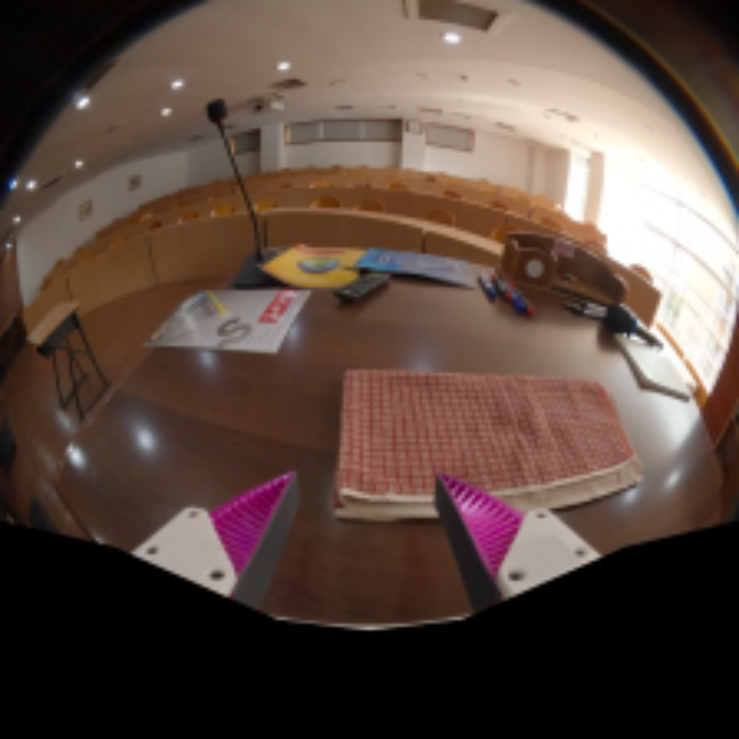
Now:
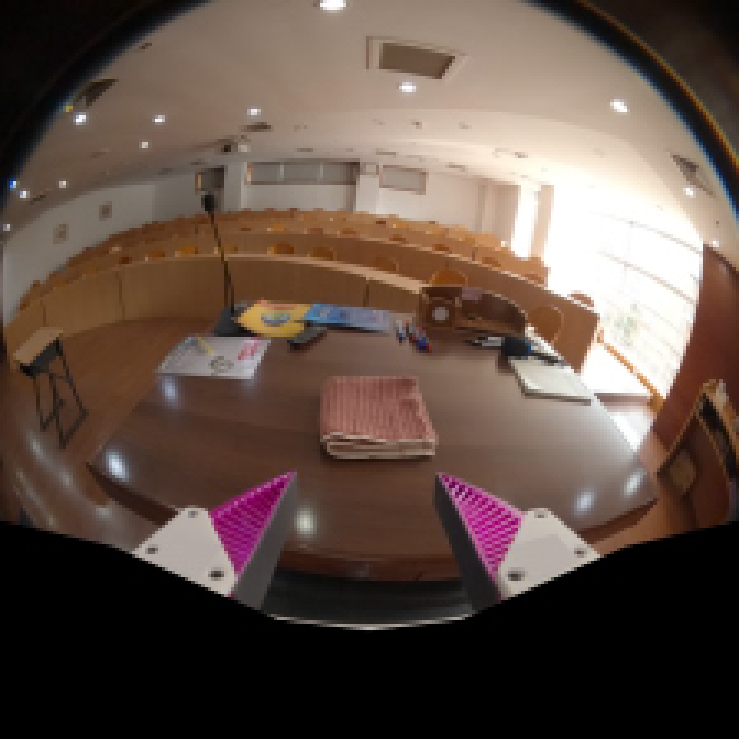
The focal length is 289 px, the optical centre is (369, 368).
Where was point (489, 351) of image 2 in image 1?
[589, 321]
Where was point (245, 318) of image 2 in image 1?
[276, 265]
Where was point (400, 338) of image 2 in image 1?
[489, 294]
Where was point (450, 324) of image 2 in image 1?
[544, 283]
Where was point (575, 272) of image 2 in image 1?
[630, 244]
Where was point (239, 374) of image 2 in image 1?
[258, 344]
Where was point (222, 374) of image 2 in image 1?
[233, 344]
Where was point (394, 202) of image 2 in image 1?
[441, 160]
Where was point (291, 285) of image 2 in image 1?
[338, 238]
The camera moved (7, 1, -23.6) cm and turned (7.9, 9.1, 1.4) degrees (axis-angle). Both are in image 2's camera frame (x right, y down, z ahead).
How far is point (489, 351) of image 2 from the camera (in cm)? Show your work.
Match in image 1: (589, 321)
Lens distortion: too large to triangulate
Depth ≈ 86.8 cm
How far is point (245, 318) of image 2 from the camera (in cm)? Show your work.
Match in image 1: (276, 265)
Lens distortion: too large to triangulate
Depth ≈ 81.6 cm
